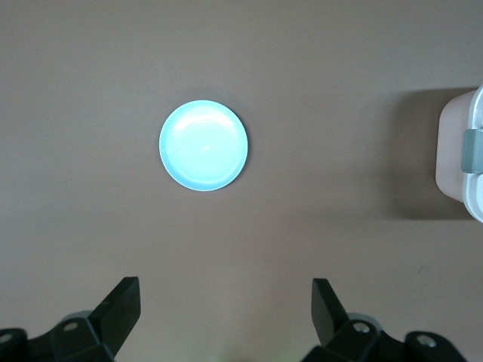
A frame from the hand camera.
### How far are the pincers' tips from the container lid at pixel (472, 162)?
roughly 440 mm

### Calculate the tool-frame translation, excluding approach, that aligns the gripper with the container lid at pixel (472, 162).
right: 343 mm, up: 71 mm

